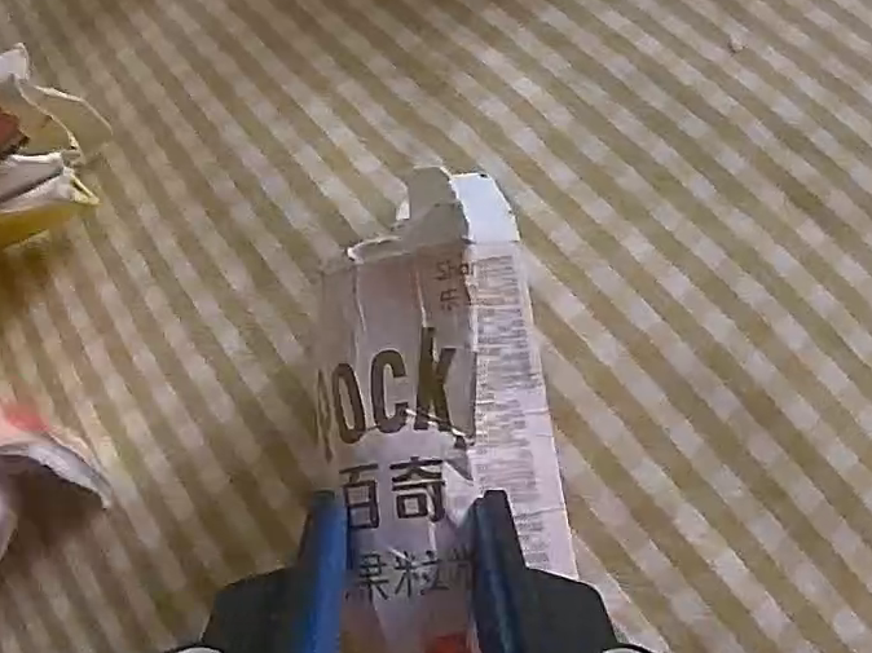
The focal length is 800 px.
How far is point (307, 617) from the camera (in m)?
0.090
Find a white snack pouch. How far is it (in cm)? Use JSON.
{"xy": [434, 413], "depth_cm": 12.3}
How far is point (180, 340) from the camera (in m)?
0.187
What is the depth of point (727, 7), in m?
0.181
